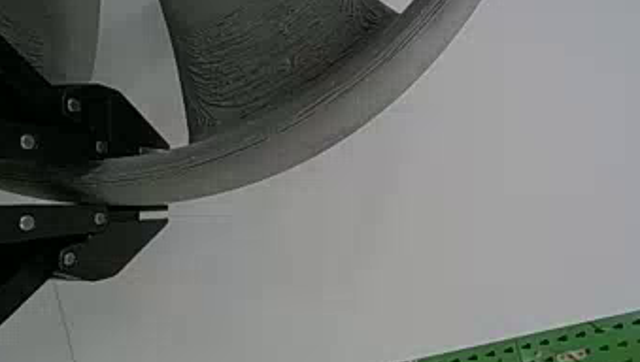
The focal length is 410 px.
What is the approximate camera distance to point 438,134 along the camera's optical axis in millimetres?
279

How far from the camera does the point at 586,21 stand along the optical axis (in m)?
0.27

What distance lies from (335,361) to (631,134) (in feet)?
0.84

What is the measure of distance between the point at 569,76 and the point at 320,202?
0.623 feet

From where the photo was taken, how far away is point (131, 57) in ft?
1.00

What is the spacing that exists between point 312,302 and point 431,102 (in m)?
0.16

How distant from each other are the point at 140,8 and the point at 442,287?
29.9cm

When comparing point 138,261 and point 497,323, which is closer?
point 497,323

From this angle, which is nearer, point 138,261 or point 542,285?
point 542,285

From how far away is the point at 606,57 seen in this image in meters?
0.27

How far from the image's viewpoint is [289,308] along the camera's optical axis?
29.3 centimetres

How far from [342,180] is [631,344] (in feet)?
4.02

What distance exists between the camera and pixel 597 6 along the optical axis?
0.27m

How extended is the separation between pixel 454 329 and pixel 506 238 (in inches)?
2.85

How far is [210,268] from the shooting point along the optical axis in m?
0.30

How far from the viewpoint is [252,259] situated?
29.6cm

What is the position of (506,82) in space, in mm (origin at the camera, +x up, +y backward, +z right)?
(68, -273, 127)

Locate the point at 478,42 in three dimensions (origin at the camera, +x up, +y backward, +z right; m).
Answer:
(0.095, -0.275, 0.109)

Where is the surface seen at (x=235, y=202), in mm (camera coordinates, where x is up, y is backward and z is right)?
(-16, -298, -61)

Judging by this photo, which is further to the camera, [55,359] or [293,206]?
[55,359]

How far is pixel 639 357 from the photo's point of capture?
1.06 m
